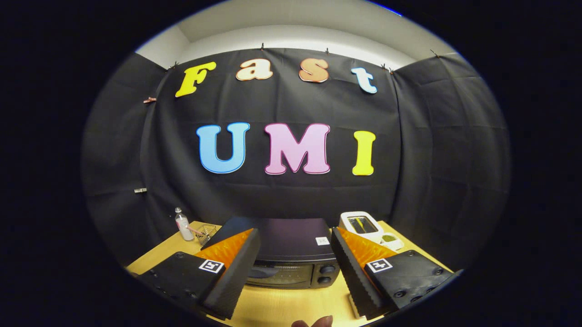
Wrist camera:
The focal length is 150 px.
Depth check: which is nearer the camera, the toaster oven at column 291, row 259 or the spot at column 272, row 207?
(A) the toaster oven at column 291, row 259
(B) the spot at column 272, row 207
A
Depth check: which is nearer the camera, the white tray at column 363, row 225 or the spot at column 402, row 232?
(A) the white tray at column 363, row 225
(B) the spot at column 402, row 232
A
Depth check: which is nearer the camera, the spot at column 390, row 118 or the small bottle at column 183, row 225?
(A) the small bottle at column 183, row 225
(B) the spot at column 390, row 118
A
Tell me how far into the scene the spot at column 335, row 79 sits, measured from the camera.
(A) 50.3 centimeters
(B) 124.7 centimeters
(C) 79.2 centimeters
C
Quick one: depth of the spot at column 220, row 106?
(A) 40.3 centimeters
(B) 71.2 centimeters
B
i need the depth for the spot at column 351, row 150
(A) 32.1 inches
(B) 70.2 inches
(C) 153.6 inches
A
